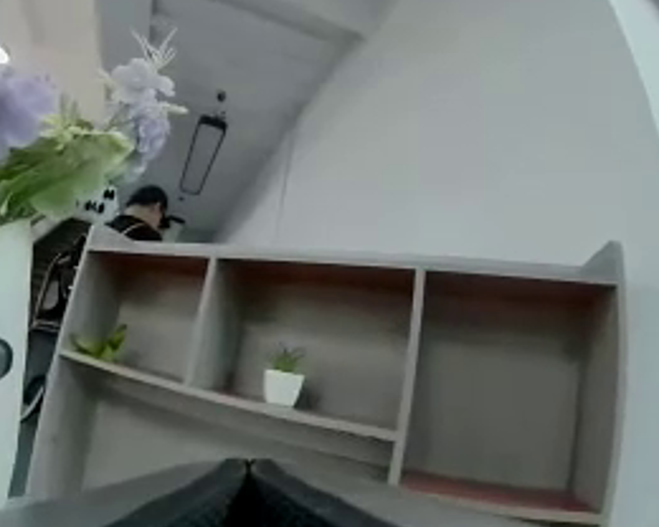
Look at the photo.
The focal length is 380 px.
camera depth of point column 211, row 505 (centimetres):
8
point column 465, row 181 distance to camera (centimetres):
105
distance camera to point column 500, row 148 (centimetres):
96
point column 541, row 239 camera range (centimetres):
78
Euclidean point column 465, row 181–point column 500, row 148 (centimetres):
13
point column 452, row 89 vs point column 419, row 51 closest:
point column 452, row 89
